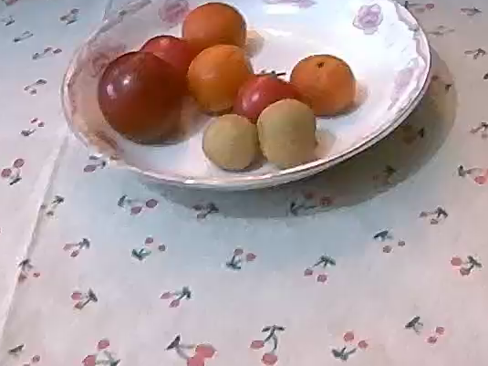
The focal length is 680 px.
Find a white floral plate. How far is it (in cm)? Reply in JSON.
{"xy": [300, 11], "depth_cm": 37.5}
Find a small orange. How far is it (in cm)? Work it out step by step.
Position in the image: (219, 68)
Endpoints: (200, 104), (234, 45)
Span in pixels = sqrt((234 - 200)**2 + (104 - 45)**2) = 68 px
Real span ~ 3.4 cm
Depth = focal length * real span / span in pixels = 680 * 3.4 / 68 = 34.0 cm
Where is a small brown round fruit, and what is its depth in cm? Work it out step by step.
Position in the image: (285, 126)
Endpoints: (282, 101), (292, 166)
Span in pixels = sqrt((292 - 282)**2 + (166 - 101)**2) = 66 px
Real span ~ 2.9 cm
Depth = focal length * real span / span in pixels = 680 * 2.9 / 66 = 29.9 cm
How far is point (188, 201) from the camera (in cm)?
31.3
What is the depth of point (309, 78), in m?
0.317
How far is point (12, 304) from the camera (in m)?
0.280
